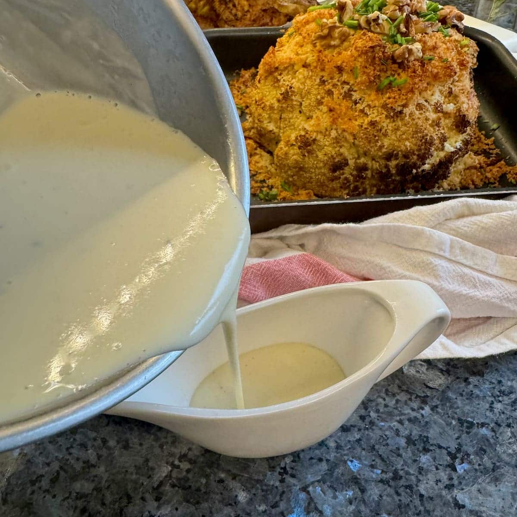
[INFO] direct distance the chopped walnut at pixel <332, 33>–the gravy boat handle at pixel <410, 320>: 0.268 m
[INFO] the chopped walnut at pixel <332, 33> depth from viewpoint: 0.579 m
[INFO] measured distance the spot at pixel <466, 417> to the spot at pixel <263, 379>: 0.119 m
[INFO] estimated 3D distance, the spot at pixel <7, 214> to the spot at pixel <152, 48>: 0.109 m
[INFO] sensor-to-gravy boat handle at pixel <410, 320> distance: 0.402 m
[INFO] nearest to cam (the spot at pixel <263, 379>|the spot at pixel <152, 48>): The spot at pixel <152, 48>
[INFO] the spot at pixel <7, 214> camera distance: 0.387 m
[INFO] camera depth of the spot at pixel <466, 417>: 0.447 m
